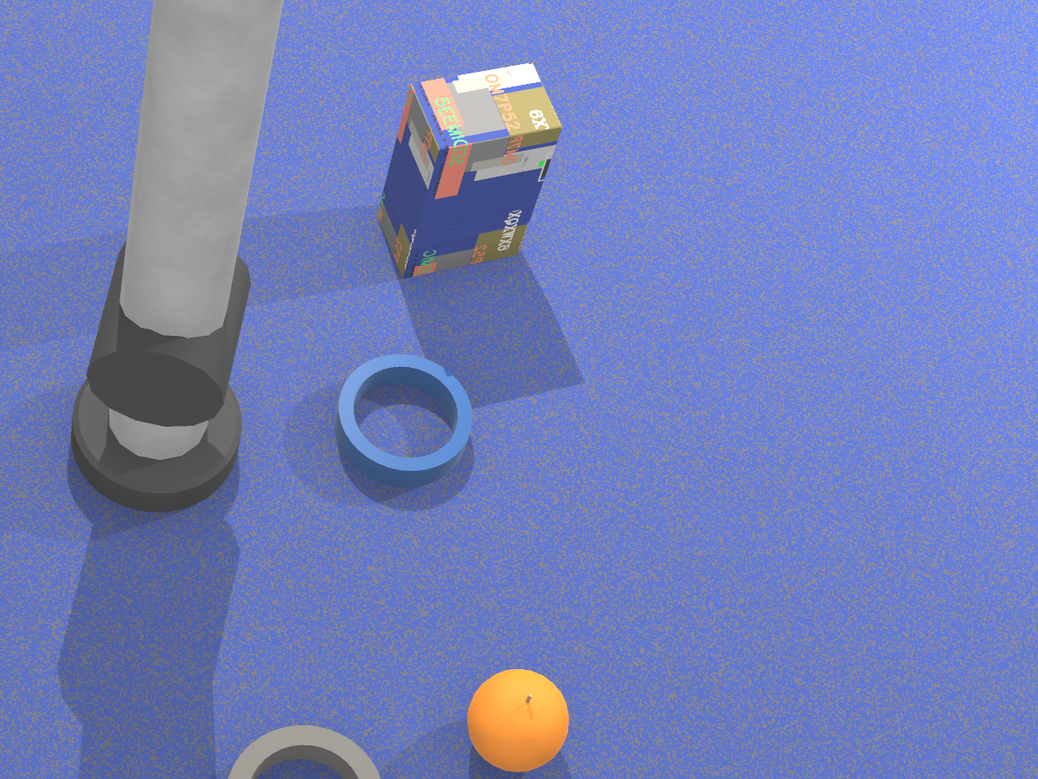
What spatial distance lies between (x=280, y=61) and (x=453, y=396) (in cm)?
34.1

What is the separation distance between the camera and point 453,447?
5.463 feet

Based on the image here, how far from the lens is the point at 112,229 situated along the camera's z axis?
1733mm

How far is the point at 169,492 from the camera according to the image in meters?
1.593

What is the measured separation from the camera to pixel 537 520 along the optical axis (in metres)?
1.676

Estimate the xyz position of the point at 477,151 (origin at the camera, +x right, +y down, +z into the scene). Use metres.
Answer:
(-0.029, -0.168, 1.646)

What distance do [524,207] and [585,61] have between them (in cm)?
22.4

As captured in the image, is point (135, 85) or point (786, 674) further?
point (135, 85)

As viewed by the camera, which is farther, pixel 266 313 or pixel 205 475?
pixel 266 313

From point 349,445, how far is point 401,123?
9.34 inches

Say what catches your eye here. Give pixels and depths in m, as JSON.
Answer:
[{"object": "box", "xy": [467, 168], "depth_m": 1.660}]

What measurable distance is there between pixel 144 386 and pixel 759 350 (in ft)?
1.709

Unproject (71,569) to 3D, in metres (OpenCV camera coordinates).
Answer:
(-0.304, 0.122, 1.583)

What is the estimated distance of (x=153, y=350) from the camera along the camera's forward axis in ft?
4.790

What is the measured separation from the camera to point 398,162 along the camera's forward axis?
1.713 meters

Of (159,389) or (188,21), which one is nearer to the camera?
(188,21)

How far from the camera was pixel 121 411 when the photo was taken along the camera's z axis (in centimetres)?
152.4

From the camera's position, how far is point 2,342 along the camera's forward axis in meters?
1.664
